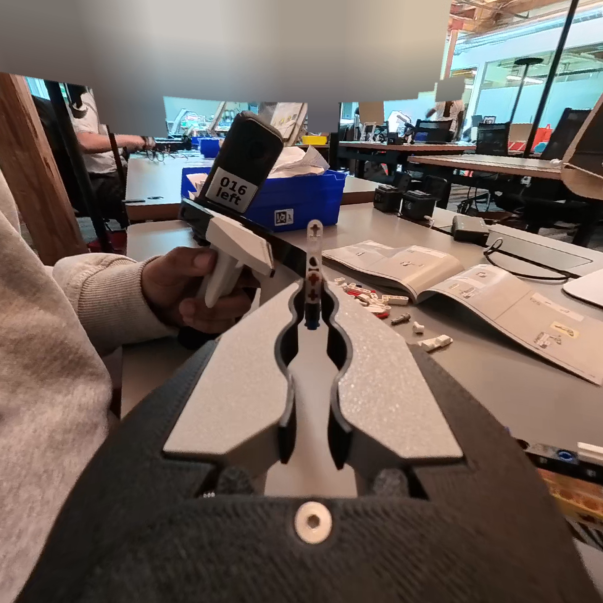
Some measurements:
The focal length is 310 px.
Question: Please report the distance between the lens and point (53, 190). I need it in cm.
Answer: 152.8 centimetres

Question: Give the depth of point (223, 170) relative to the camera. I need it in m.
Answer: 0.275 metres

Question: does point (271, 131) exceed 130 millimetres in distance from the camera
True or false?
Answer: True

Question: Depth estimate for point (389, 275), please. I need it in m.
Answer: 0.391 metres

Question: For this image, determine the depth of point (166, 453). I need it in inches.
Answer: 2.5 inches

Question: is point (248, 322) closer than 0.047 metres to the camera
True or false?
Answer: False

